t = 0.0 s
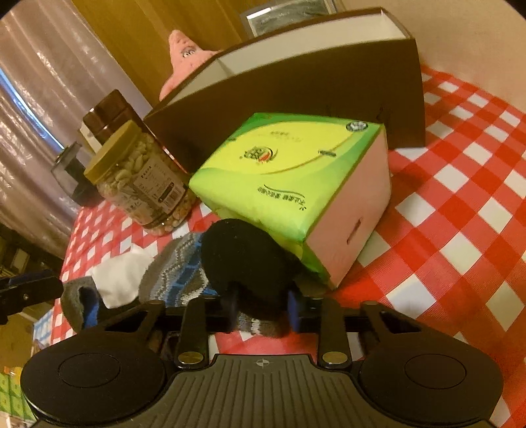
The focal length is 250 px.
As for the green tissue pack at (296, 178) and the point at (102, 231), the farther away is the point at (102, 231).
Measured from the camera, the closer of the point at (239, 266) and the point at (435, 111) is the point at (239, 266).
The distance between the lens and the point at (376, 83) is 17.0cm.
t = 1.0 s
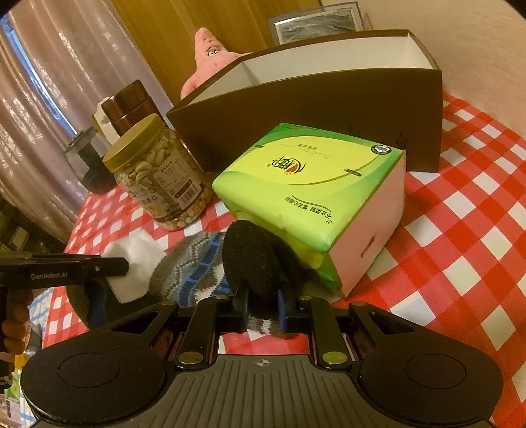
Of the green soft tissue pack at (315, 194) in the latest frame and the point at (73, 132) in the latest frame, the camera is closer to the green soft tissue pack at (315, 194) in the latest frame.
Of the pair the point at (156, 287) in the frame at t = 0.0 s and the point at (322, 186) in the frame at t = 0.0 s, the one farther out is the point at (156, 287) in the frame at t = 0.0 s.
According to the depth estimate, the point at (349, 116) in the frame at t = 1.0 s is 21.3cm from the camera.
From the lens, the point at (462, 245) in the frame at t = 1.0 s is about 16.0cm away.
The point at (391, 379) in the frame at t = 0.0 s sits 4.9cm from the camera.
